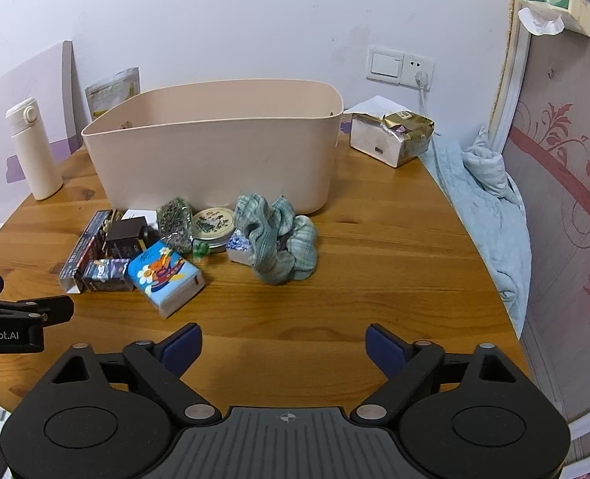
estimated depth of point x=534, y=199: 542 mm
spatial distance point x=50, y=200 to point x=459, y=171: 789 mm
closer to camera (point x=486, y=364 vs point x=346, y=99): point x=486, y=364
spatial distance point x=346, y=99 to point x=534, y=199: 544 mm
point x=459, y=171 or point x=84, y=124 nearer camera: point x=459, y=171
